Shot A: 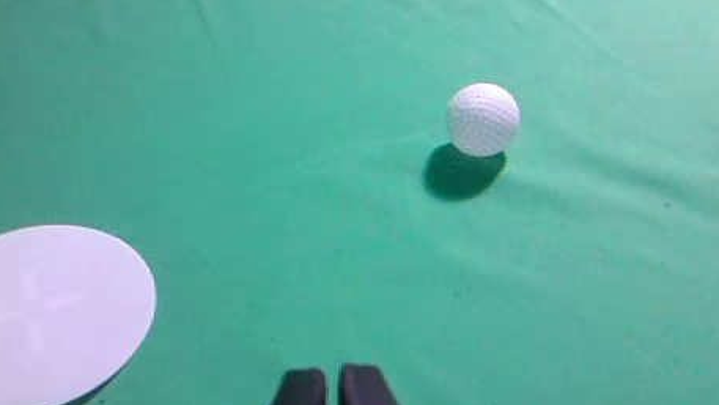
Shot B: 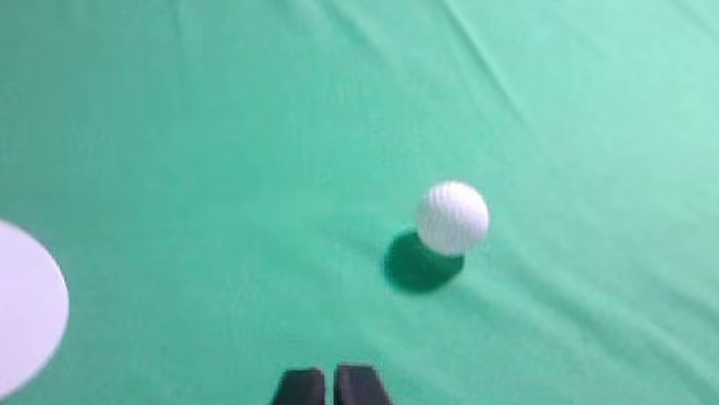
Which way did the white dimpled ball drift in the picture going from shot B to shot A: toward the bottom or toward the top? toward the top
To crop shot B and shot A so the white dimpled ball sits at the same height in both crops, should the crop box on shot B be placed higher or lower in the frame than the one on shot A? lower
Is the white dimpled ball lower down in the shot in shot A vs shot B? no
